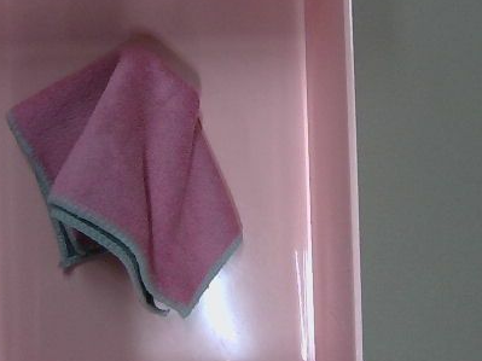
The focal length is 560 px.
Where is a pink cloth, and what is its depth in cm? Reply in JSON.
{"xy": [110, 138], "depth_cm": 32.7}
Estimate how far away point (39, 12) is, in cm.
37.6
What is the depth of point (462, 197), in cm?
38.1
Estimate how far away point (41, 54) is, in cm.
37.7
